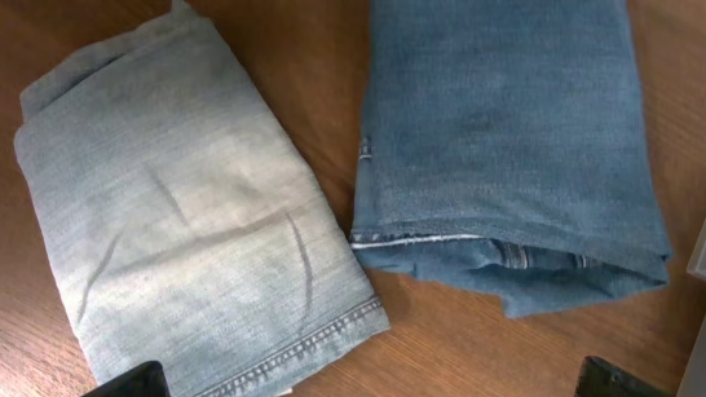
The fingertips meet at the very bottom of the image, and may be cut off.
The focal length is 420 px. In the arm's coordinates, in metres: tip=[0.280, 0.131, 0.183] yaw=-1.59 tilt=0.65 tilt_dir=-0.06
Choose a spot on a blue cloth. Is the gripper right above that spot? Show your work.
Blue cloth: at (508, 211)
Going straight down, the gripper lands at: (366, 339)
Offset right in the image ≈ 0.080 m
Offset up in the image ≈ 0.074 m
Image right, in the arm's axes = (cos(yaw), sin(yaw)) = (cos(-1.59), sin(-1.59)) = (-0.019, -1.000)
Image up, in the arm's axes = (-sin(yaw), cos(yaw)) = (1.000, -0.019)
Move = offset right × image right + offset up × image up = 0.080 × (-0.019, -1.000) + 0.074 × (1.000, -0.019) = (0.072, -0.081) m
Target = tip + move = (0.280, 0.131) + (0.072, -0.081) = (0.352, 0.050) m
Length of the move = √(0.072² + (-0.081)²) = 0.108 m
Lined up (within 0.02 m)? 0.108 ≥ 0.02, so no
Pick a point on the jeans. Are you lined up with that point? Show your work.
Jeans: at (212, 283)
Going straight down, the gripper lands at: (366, 339)
Offset right in the image ≈ -0.092 m
Offset up in the image ≈ 0.032 m
Image right, in the arm's axes = (cos(yaw), sin(yaw)) = (cos(-1.59), sin(-1.59)) = (-0.019, -1.000)
Image up, in the arm's axes = (-sin(yaw), cos(yaw)) = (1.000, -0.019)
Move = offset right × image right + offset up × image up = -0.092 × (-0.019, -1.000) + 0.032 × (1.000, -0.019) = (0.034, 0.091) m
Target = tip + move = (0.280, 0.131) + (0.034, 0.091) = (0.314, 0.222) m
Length of the move = √(0.034² + 0.091²) = 0.097 m
Lined up (within 0.02 m)? 0.097 ≥ 0.02, so no
